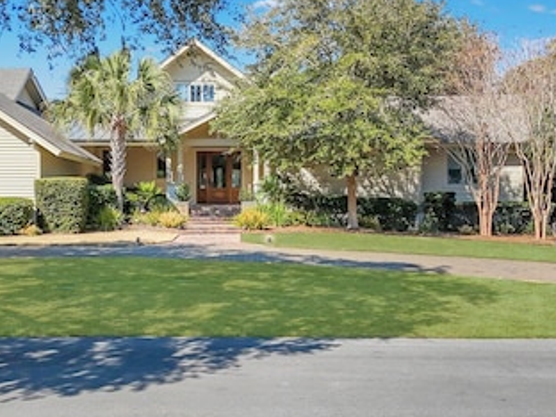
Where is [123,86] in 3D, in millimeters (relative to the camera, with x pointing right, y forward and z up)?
(-5263, 24389, 4162)

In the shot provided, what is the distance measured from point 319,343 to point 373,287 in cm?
427

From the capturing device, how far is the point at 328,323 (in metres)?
9.49

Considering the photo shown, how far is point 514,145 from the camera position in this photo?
24.7 metres

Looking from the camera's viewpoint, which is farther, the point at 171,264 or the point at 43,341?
the point at 171,264

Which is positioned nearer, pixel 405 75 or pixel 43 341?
pixel 43 341

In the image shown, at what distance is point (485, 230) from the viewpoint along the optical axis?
24572 mm

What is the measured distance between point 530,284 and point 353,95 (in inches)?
420

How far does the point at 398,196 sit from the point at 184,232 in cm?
872

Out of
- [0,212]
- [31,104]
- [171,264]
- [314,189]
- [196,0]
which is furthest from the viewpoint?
[31,104]

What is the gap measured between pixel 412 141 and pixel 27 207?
12.4 m

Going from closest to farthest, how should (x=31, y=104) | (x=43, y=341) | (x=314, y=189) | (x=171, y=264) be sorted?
1. (x=43, y=341)
2. (x=171, y=264)
3. (x=314, y=189)
4. (x=31, y=104)

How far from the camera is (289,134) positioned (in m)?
21.8

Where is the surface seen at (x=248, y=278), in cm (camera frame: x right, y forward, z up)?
(-54, 1306, -127)

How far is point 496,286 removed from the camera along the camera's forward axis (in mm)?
12953

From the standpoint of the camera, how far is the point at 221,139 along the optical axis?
1169 inches

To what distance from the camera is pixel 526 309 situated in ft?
35.4

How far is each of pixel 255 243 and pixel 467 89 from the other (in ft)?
29.4

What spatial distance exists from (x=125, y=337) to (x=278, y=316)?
2.36 meters

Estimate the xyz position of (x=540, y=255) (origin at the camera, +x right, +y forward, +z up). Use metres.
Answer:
(6.33, 18.20, -1.15)

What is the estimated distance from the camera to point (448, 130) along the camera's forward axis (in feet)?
86.5

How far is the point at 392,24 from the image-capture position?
26.6 metres

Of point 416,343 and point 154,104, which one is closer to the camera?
point 416,343
